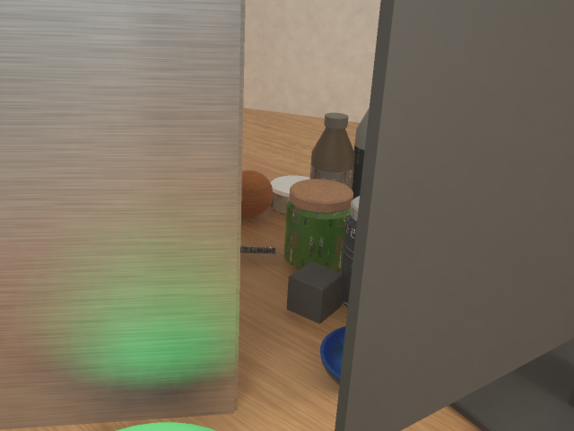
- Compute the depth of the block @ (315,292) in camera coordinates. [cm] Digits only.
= 60.6
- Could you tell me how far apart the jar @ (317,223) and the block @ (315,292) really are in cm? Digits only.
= 10.1
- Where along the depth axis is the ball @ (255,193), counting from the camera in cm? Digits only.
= 81.6
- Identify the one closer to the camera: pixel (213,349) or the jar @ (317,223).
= pixel (213,349)
